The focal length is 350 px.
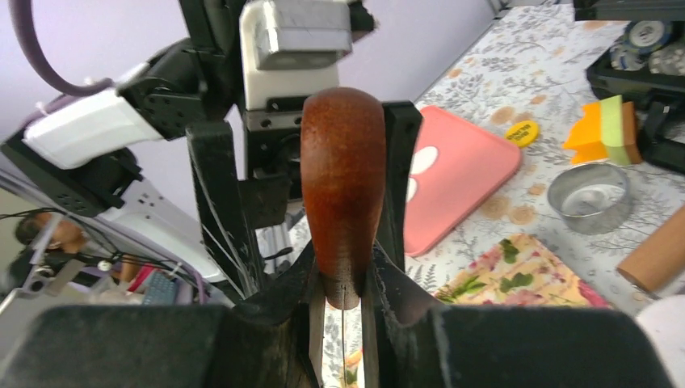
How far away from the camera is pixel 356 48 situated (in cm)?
79.3

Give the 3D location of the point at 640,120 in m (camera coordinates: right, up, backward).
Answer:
(0.322, 0.085, -0.378)

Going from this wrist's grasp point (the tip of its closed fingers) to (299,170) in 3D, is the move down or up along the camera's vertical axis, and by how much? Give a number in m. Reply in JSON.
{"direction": "up", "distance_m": 0.037}

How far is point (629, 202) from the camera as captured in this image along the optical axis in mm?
344

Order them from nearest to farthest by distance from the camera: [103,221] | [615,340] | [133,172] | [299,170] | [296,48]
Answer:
[615,340]
[296,48]
[299,170]
[133,172]
[103,221]

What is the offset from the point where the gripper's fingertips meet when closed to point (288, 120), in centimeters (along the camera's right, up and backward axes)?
(-3.3, 6.5, -6.1)

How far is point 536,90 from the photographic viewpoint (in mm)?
537

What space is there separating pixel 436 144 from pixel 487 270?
11.20 inches

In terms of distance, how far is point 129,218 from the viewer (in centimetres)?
46.6

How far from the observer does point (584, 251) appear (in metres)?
0.351

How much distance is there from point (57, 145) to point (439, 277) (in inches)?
18.27

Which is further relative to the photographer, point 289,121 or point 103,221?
point 103,221

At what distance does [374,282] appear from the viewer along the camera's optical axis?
0.092 metres

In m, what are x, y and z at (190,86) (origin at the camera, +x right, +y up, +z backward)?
(-0.120, 0.086, -0.269)

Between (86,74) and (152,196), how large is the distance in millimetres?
372

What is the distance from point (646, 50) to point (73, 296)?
1403 mm

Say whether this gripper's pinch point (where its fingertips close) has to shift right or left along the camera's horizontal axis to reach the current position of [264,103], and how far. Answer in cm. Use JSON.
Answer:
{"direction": "left", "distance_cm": 4.6}

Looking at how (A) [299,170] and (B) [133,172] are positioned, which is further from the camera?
(B) [133,172]

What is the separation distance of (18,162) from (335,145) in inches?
18.56

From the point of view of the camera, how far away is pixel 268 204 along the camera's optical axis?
0.779 feet

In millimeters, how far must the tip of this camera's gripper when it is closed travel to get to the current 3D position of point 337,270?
56

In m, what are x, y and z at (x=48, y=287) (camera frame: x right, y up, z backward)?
(-0.724, -0.217, -0.840)

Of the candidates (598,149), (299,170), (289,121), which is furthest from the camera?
(598,149)

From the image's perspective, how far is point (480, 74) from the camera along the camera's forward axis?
26.41 inches

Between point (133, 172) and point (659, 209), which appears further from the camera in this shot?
point (133, 172)

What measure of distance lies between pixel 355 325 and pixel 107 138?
386mm

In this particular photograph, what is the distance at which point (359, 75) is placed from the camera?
2.690 feet
